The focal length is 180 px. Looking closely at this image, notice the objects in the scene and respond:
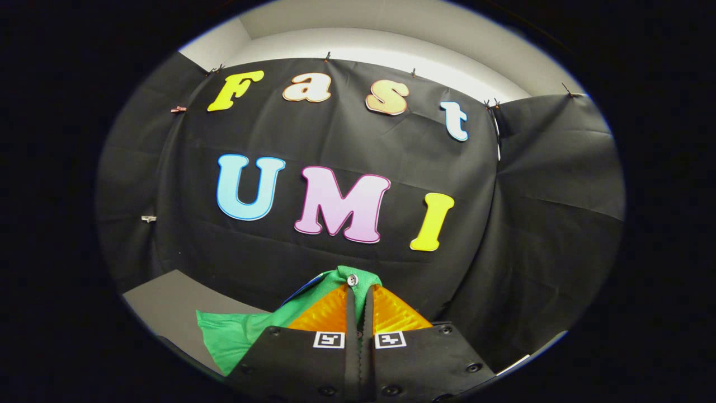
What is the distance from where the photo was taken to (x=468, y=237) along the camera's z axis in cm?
79.9

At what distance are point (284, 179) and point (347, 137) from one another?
32.6 centimetres

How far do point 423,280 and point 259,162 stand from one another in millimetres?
978

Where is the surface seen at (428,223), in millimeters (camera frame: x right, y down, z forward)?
(295, 71, 775)

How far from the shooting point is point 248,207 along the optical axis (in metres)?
0.677

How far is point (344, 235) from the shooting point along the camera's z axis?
75.1 centimetres

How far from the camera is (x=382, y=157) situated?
0.723 metres

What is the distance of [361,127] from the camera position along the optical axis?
70.0 cm

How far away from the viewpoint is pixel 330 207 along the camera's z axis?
2.399ft

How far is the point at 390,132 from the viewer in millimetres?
714

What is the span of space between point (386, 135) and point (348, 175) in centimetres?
26.0

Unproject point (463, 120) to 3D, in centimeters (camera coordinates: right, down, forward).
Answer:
(52.4, -52.5, 73.7)

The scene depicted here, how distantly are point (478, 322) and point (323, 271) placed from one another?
2.797 feet

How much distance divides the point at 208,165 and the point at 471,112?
1.373 meters

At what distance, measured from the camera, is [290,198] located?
70.5cm

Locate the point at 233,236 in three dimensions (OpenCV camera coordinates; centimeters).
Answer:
(-58.6, 14.3, 68.0)

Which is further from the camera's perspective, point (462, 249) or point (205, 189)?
point (462, 249)

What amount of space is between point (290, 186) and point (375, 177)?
34.8 centimetres

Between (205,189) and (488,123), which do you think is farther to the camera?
(488,123)

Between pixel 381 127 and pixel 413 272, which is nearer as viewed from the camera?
pixel 381 127

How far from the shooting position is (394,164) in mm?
731
